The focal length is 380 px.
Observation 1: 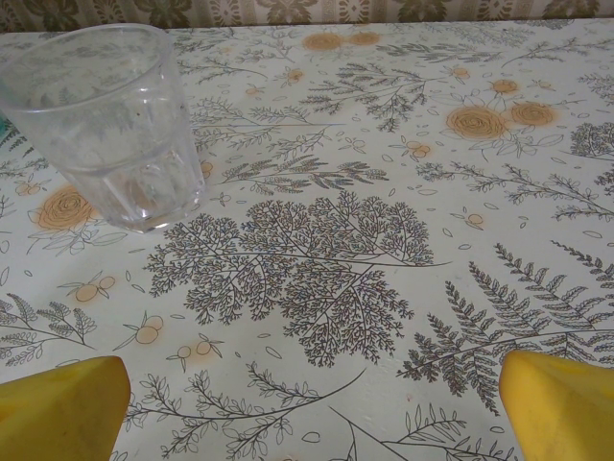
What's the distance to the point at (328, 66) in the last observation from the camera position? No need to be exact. 13 in, roughly.
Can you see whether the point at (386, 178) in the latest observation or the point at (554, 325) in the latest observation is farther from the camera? Looks like the point at (386, 178) in the latest observation.
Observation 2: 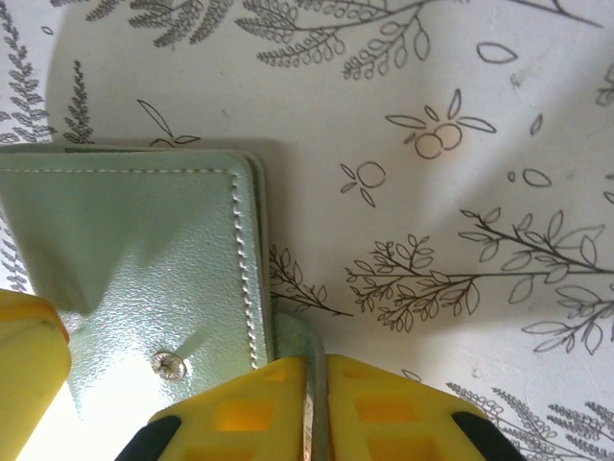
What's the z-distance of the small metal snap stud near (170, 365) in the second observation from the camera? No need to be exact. Roughly 4 in.
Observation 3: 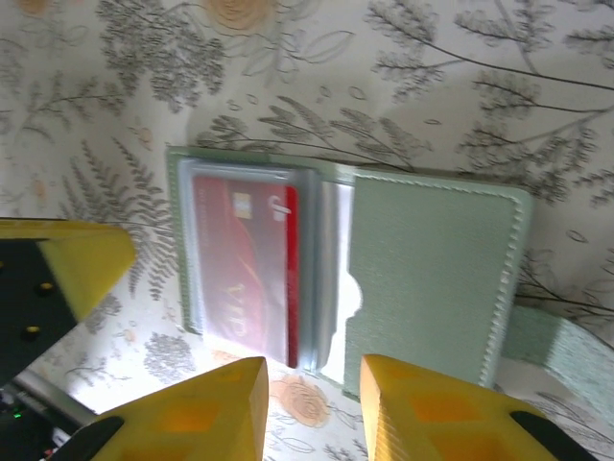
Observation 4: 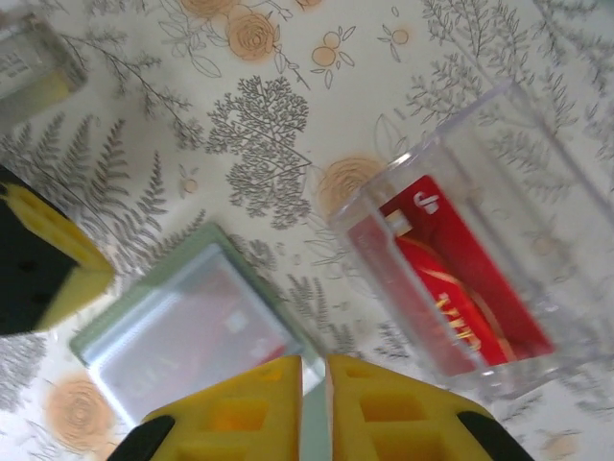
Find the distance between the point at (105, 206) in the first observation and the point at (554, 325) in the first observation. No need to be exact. Just about 9 in.
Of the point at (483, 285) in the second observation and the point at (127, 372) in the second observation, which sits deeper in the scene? Looks like the point at (127, 372) in the second observation.
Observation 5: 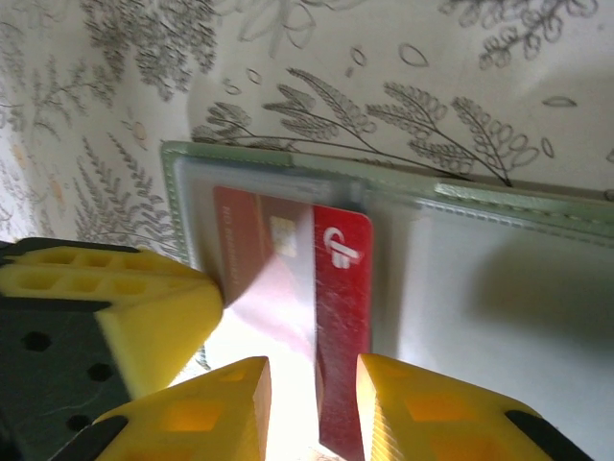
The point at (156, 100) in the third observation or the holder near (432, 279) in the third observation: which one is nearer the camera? the holder near (432, 279) in the third observation
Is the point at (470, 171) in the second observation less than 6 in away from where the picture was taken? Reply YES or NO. YES
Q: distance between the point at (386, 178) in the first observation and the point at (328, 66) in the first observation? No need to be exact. I get 6 in.
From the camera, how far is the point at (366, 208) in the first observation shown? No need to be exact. The camera is 9 in from the point at (366, 208) in the first observation shown.
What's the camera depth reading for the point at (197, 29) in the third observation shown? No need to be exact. It's roughly 6 in from the lens.
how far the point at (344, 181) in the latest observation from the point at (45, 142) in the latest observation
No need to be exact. The distance is about 9 in.
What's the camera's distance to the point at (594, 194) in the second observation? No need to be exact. Looks like 3 in.
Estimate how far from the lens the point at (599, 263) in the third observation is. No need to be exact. Its depth is about 5 in.
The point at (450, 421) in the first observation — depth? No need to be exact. The depth is 6 in.
